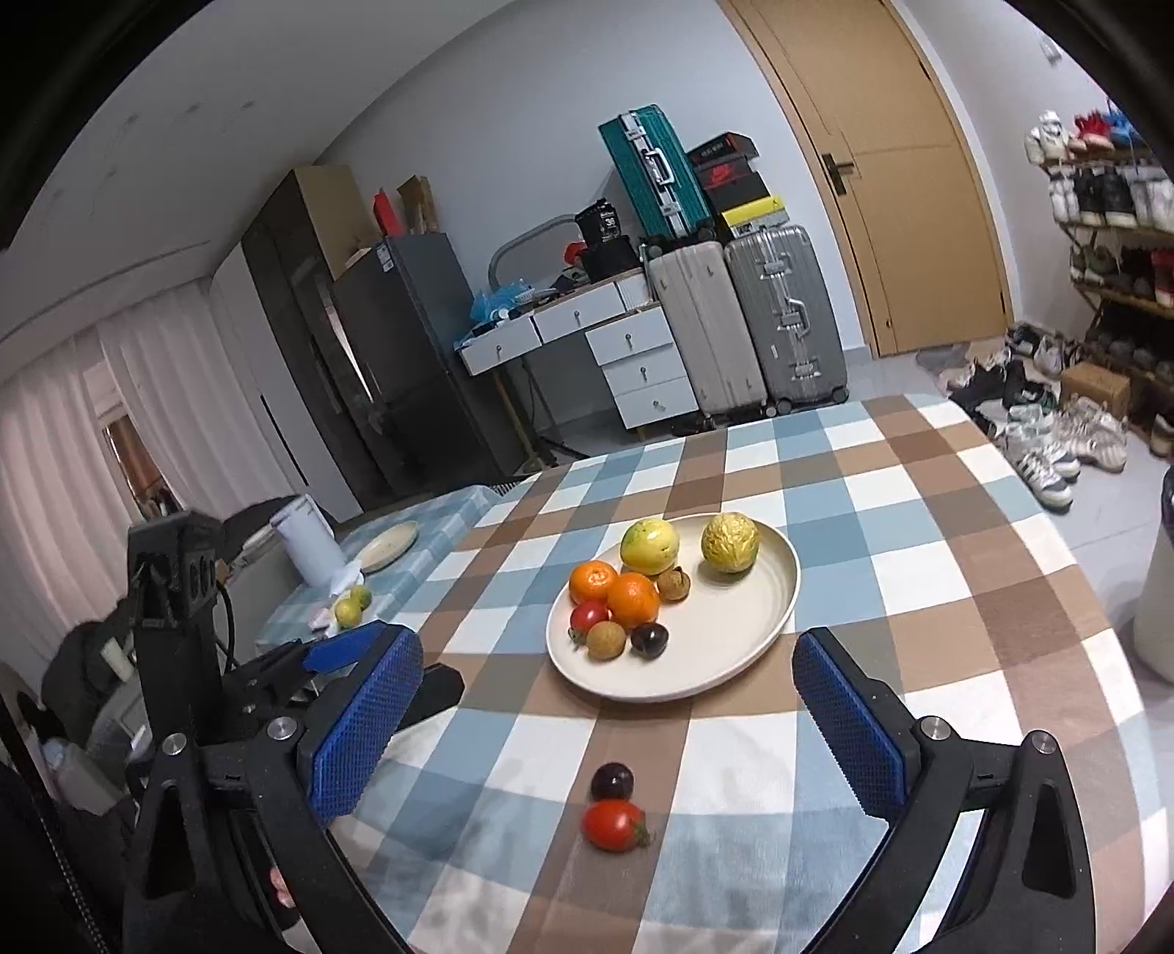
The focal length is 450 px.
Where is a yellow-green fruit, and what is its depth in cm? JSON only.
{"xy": [650, 544], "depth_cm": 39.1}
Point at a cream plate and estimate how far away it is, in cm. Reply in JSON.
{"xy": [727, 621], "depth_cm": 32.9}
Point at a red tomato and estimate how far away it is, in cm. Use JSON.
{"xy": [613, 823], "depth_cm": 19.7}
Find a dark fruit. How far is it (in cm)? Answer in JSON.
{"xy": [613, 780], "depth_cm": 22.7}
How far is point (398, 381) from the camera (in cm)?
248.4
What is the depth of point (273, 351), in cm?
269.9
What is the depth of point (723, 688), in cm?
28.0
